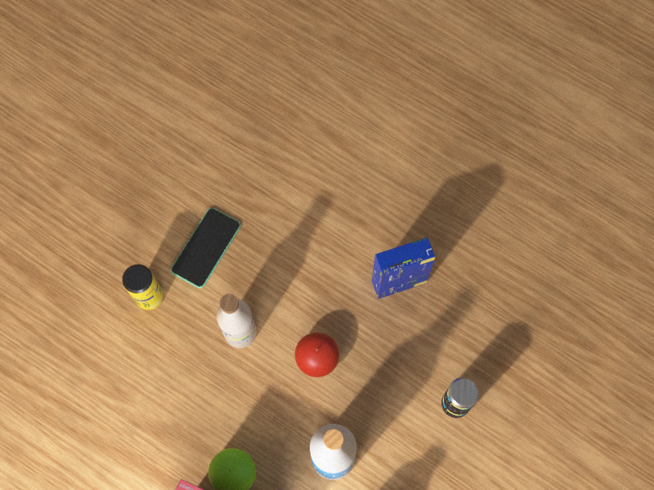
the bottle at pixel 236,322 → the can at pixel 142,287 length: 0.18 m.
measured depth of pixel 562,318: 1.98 m.
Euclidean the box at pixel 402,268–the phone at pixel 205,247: 0.40 m.
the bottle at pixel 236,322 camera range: 1.81 m.
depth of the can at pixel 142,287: 1.86 m.
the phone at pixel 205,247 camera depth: 2.01 m.
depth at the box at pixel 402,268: 1.83 m.
